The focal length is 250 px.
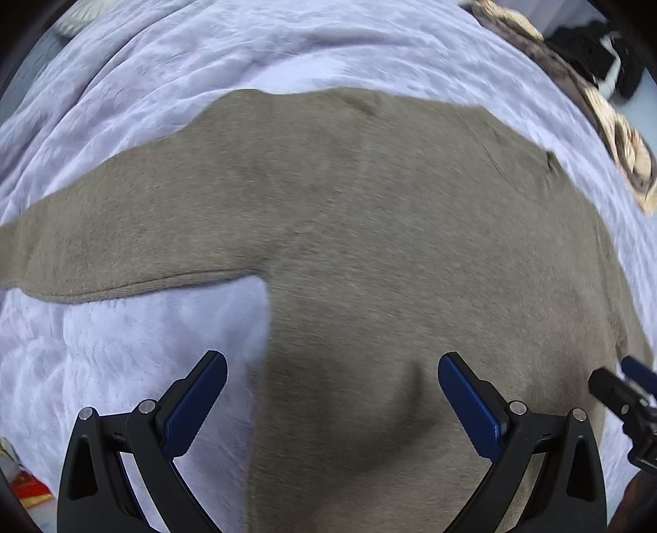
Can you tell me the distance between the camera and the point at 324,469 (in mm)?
122

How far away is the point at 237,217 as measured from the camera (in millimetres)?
143

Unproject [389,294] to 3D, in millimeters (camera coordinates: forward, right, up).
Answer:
(150, 36, -11)

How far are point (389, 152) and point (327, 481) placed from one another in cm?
23.1

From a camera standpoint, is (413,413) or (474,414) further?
(413,413)

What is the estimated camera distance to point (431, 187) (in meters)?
0.173

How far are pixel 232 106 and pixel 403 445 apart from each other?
265 millimetres

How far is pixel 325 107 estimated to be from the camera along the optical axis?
177 mm

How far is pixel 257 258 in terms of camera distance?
146 mm

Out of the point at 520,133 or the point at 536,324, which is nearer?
the point at 536,324

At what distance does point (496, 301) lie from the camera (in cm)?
16.1

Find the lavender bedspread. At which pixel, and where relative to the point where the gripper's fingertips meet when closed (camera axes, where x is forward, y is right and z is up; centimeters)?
[122, 352], offset (-0.1, -14.7, -1.9)

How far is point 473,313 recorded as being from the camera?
6.15 inches

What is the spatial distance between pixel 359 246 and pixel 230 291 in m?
0.085

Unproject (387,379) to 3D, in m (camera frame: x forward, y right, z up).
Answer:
(0.140, 0.034, -0.061)

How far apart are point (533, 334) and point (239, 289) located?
229mm

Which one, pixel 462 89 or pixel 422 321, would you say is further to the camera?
pixel 462 89

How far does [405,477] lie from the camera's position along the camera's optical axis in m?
0.123
